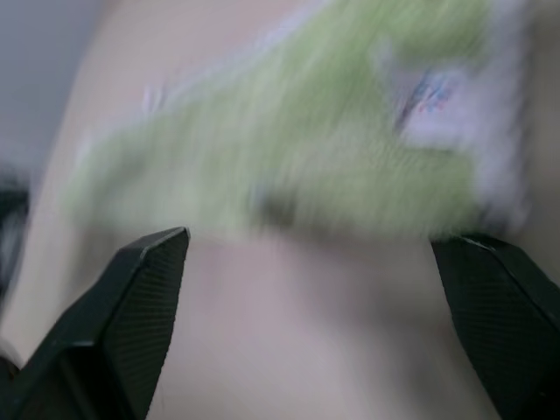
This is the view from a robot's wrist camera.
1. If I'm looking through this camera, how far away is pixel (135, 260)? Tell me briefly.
Pixel (135, 260) has a depth from the camera of 7.0cm.
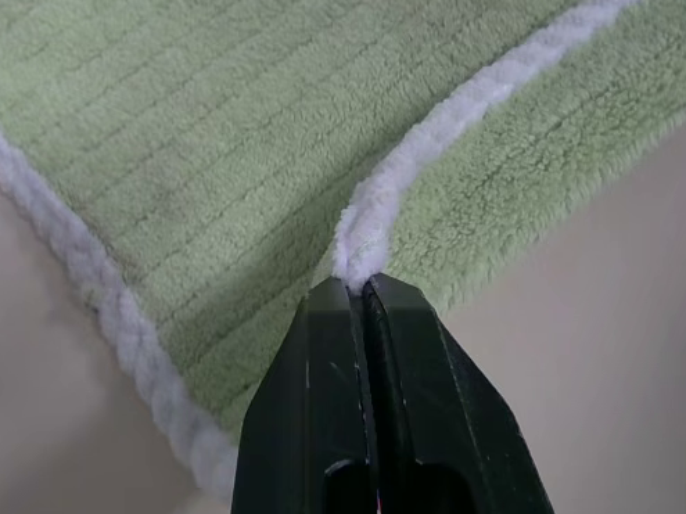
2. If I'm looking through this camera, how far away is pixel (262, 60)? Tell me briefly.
Pixel (262, 60) has a depth from the camera of 14.3cm.
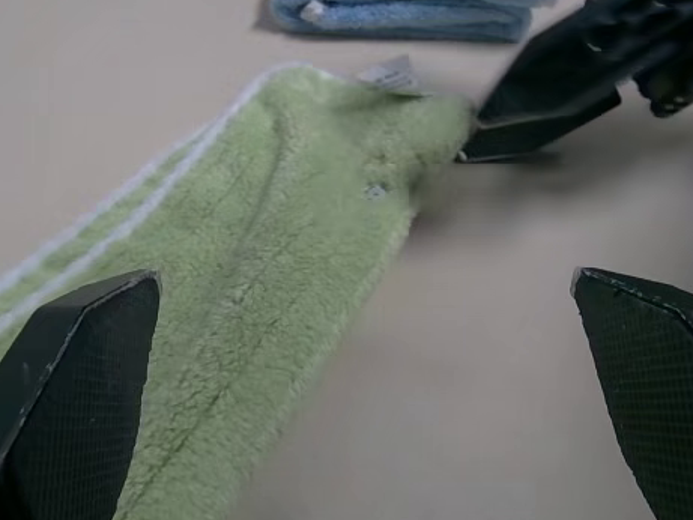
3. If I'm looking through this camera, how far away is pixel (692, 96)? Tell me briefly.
Pixel (692, 96) has a depth from the camera of 21.5cm.
